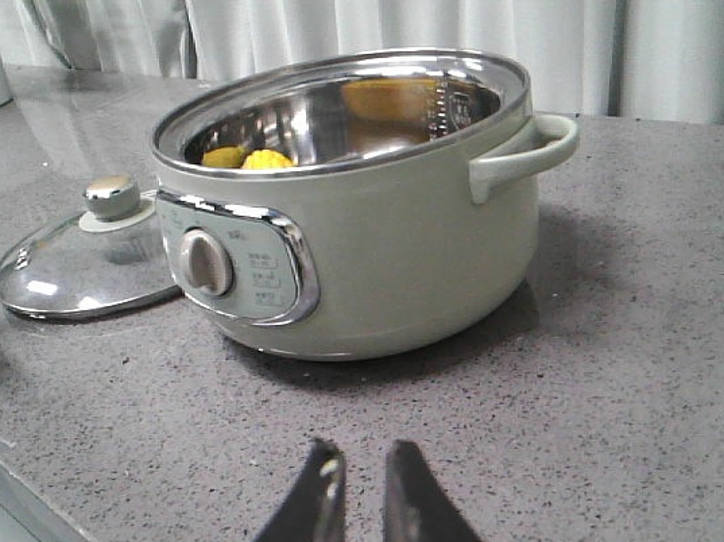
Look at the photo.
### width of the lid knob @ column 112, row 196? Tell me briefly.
The lid knob @ column 112, row 196 is approximately 4.3cm in width.

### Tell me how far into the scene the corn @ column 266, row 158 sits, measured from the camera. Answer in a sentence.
The distance from the camera to the corn @ column 266, row 158 comes out to 48.2cm.

